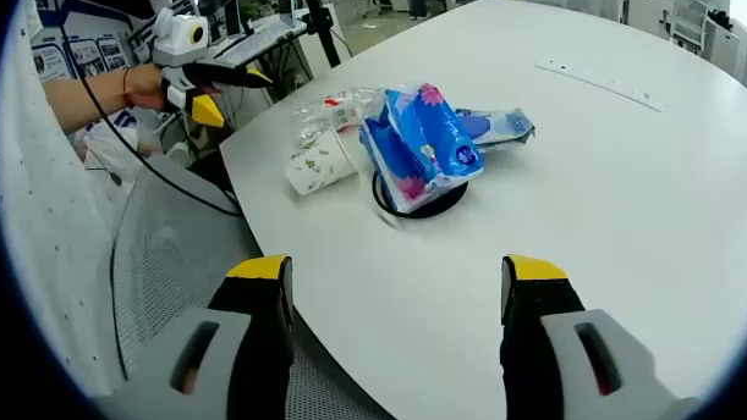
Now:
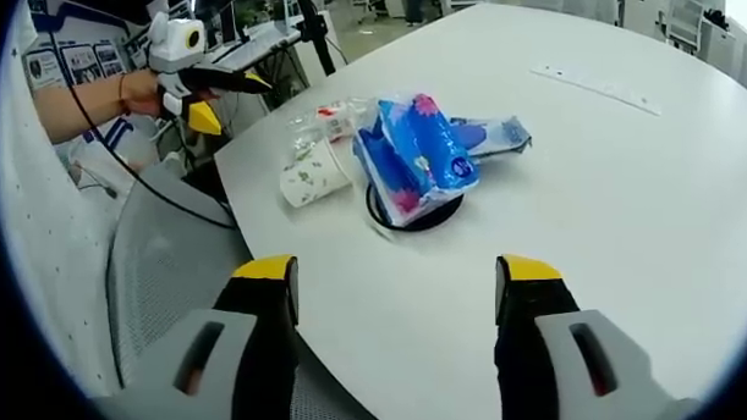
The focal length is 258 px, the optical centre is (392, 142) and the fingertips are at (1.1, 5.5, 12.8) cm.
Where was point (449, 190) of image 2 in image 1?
[454, 177]
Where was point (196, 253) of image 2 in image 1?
[201, 241]
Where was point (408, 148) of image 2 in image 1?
[415, 136]
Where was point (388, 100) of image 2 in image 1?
[394, 90]
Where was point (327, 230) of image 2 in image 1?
[333, 217]
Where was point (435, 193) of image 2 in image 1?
[441, 180]
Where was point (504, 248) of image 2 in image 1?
[508, 245]
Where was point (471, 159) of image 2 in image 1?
[476, 147]
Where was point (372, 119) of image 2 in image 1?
[378, 108]
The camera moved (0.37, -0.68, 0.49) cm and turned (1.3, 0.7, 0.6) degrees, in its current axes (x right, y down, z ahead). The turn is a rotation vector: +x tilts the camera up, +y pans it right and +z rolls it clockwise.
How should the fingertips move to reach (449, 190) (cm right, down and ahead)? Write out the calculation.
In image 1: (454, 177)
Lens distortion: small
Without the rotation = (454, 177) rotated by (-1.3, -0.7, -0.6) degrees = (451, 182)
Disparity in y = 182 − 190 = -8 px, too small to triangulate
Estimated depth ≈ 23.9 cm
Right of the camera ≈ 5.4 cm
Down from the camera ≈ 4.6 cm
From the fingertips = (right, down, depth) − fingertips = (5.4, 4.6, 23.9) − (1.1, 5.5, 12.8) = (4.3, -0.9, 11.1) cm
Between the fingers? no
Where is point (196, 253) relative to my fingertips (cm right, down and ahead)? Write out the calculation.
In image 1: (201, 241)
Lens distortion: too large to triangulate
Estimated depth ≈ 21.3 cm
Right of the camera ≈ -22.7 cm
Down from the camera ≈ 12.9 cm
From the fingertips = (right, down, depth) − fingertips = (-22.7, 12.9, 21.3) − (1.1, 5.5, 12.8) = (-23.8, 7.4, 8.5) cm
Between the fingers? no
